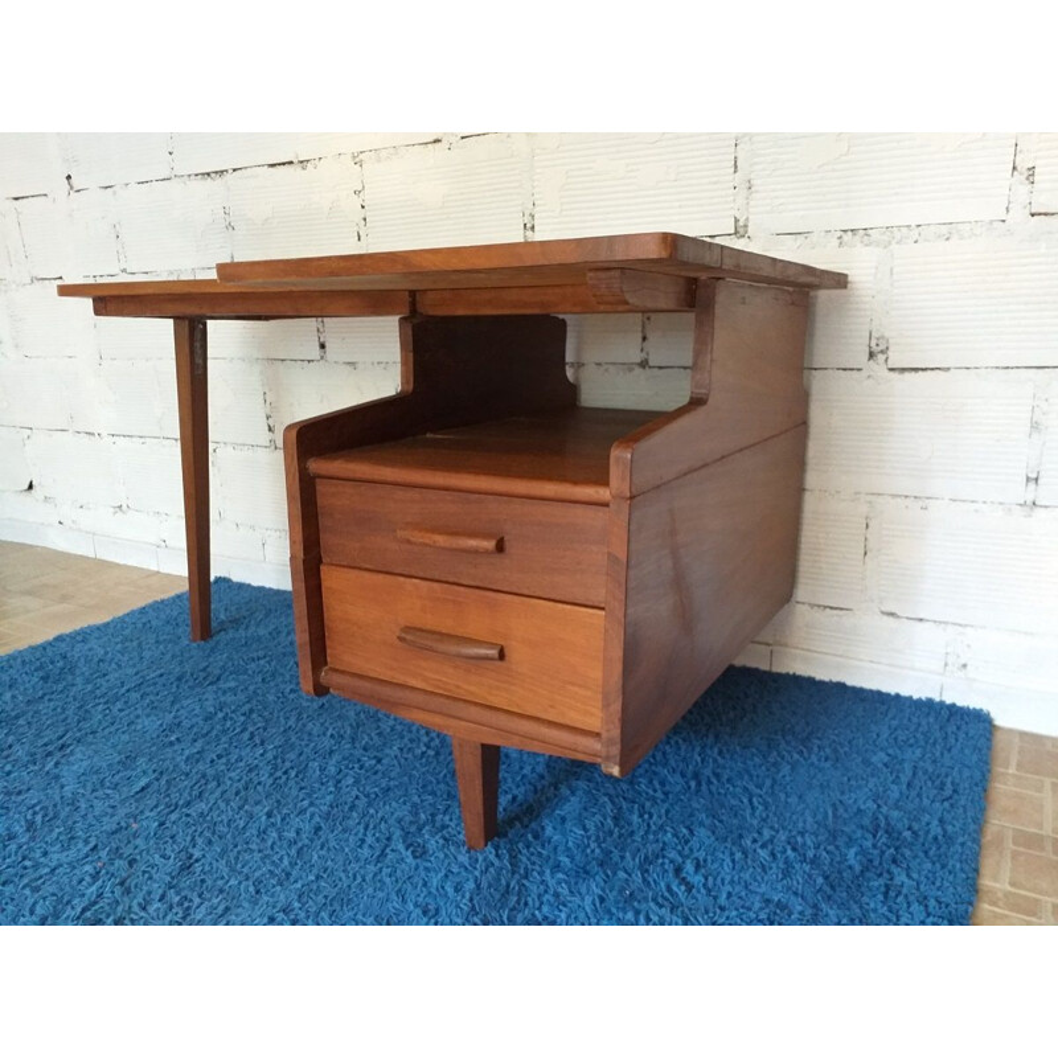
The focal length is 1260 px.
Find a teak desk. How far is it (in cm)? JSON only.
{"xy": [520, 487], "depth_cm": 169.7}
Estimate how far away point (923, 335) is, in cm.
225.2
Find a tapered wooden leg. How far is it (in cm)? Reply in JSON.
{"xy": [195, 463], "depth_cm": 274.0}
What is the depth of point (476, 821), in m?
1.913
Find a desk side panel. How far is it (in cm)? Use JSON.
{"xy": [696, 587], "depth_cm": 185.1}
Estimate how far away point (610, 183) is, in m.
2.463
